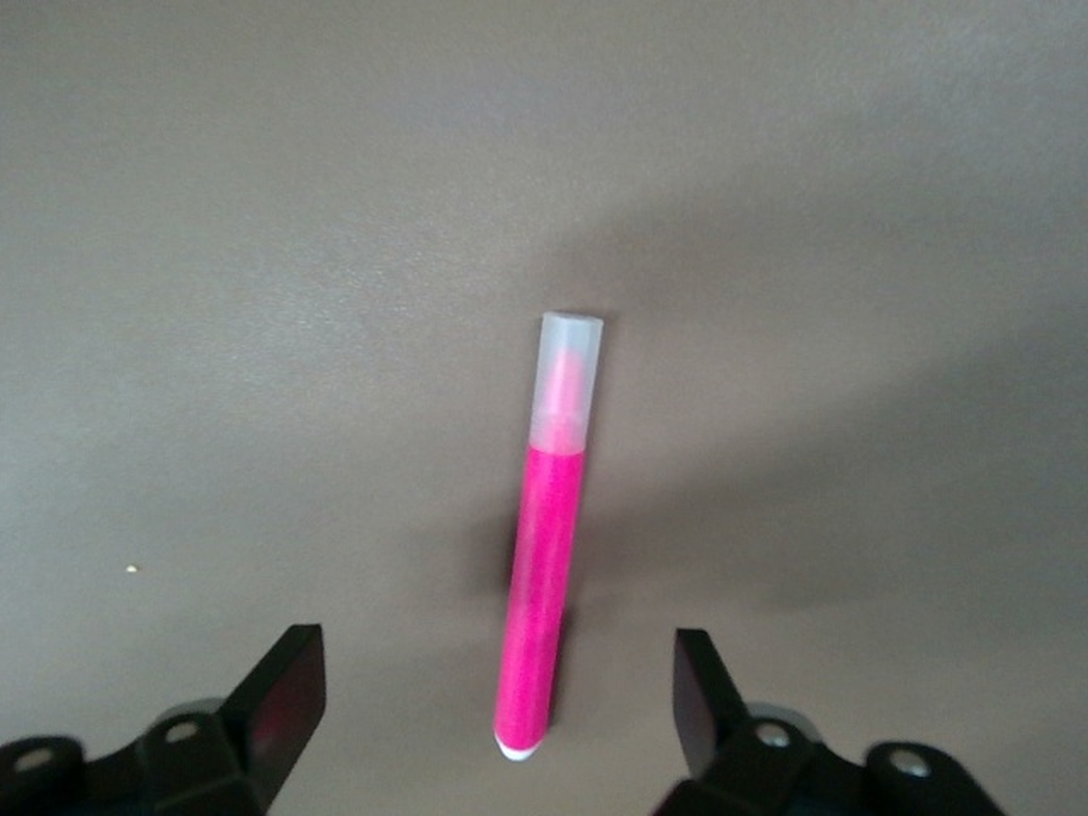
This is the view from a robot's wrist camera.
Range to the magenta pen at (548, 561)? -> 17.9 centimetres
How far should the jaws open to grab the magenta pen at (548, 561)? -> 1.5 centimetres
